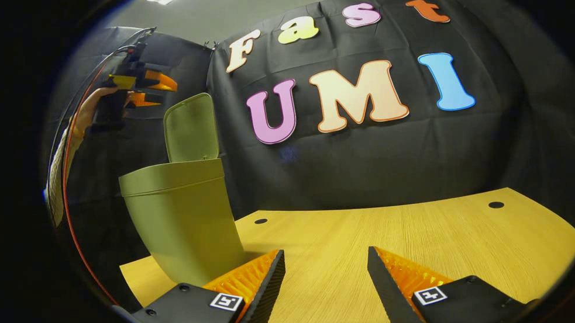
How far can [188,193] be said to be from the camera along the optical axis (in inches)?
11.24

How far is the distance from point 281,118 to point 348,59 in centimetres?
42.9

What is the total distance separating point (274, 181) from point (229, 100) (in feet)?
2.011

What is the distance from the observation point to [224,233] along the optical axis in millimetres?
351

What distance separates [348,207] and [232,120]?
796 mm

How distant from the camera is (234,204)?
42.37 inches

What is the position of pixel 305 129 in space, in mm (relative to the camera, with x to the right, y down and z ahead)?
(74, -156, 804)

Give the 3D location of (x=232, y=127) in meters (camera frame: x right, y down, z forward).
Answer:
(-0.311, -0.223, 1.043)

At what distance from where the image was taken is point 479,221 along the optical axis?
0.276m

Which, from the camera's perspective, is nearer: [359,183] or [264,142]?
[359,183]

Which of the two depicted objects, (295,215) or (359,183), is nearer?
(359,183)

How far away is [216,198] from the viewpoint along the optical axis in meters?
0.355

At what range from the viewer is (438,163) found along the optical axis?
20.82 inches

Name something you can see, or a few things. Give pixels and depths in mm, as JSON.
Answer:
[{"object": "open bin", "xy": [182, 216], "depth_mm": 264}]

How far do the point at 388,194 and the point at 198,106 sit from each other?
696mm

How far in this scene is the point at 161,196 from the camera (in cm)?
24.1

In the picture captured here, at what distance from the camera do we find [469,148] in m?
0.454

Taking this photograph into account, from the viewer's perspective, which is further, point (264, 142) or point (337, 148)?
point (264, 142)
